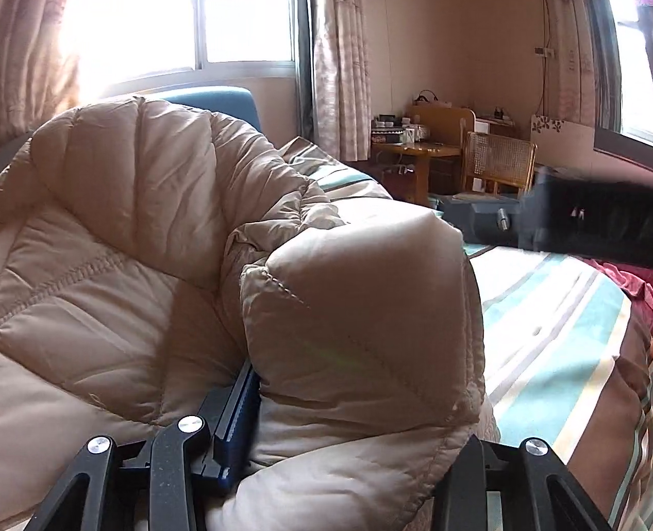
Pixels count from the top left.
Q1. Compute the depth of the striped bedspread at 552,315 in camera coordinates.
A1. About 26.4 centimetres from the camera.

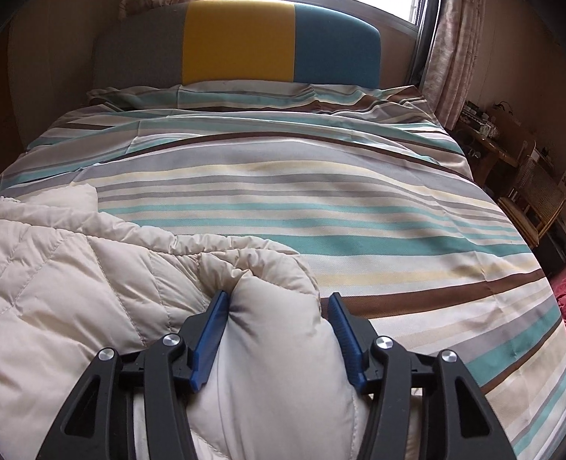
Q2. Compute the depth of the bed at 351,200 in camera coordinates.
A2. About 19.6 centimetres from the camera.

